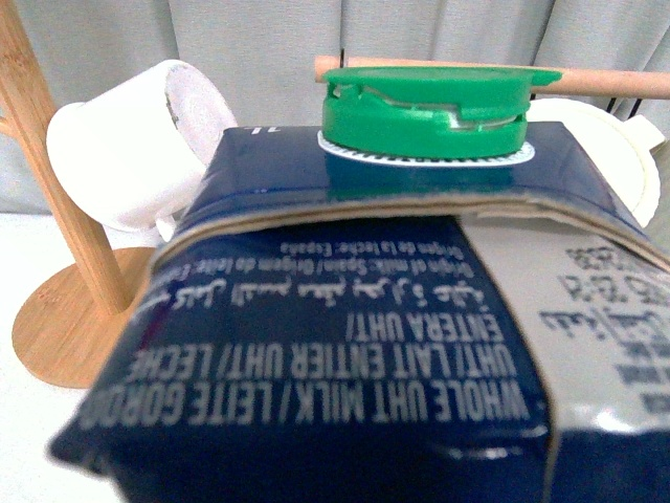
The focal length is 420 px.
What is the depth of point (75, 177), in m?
0.19
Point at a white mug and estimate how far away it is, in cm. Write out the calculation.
Pixel: (131, 151)
Edges: (89, 215), (179, 61)
Size in the image = √((179 − 89)² + (215 − 61)²) = 178 px
Physical size ≈ 8.7 cm
Distance = focal length × physical size / size in the image = 420 × 8.7 / 178 = 20.5 cm
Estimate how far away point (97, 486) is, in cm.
21.6
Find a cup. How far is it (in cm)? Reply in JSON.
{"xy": [618, 146], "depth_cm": 17.9}
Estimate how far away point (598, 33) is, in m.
0.26
